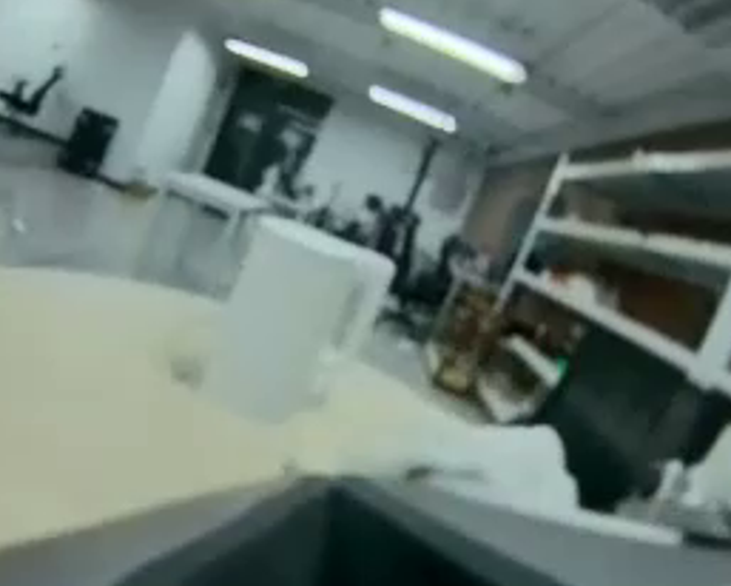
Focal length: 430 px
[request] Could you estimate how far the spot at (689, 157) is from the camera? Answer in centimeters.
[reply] Approximately 173.2cm
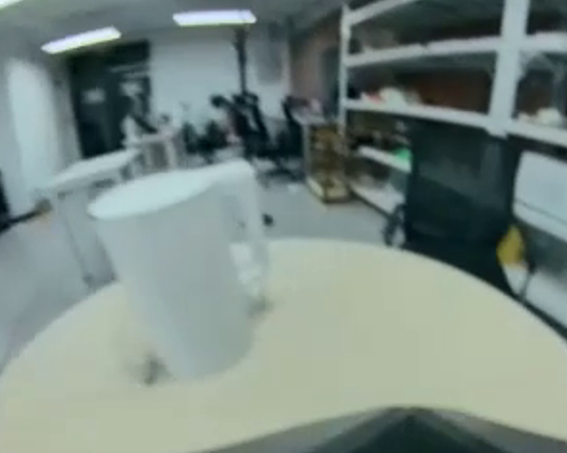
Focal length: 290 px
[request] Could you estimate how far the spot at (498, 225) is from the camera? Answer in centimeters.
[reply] Approximately 97.4cm
